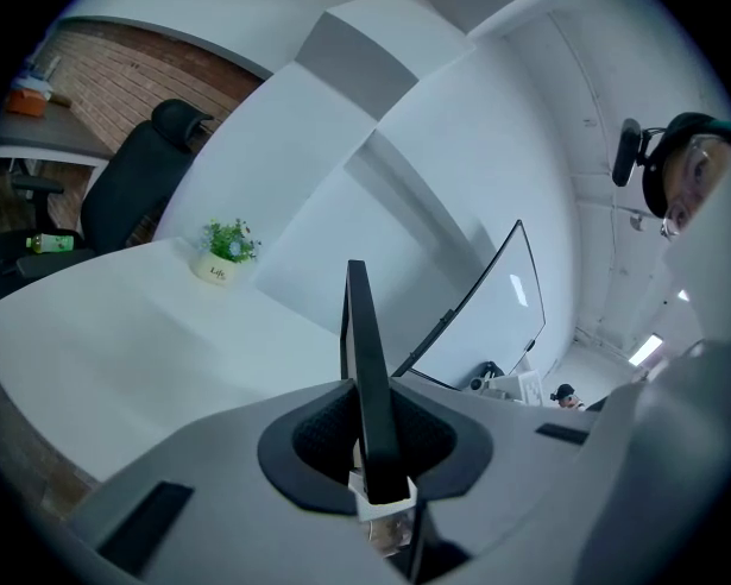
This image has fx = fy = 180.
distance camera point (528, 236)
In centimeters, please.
Around 94.2 cm.
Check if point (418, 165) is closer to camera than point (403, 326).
yes
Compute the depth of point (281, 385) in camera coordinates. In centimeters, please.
The camera is 32.2 cm from point (281, 385).
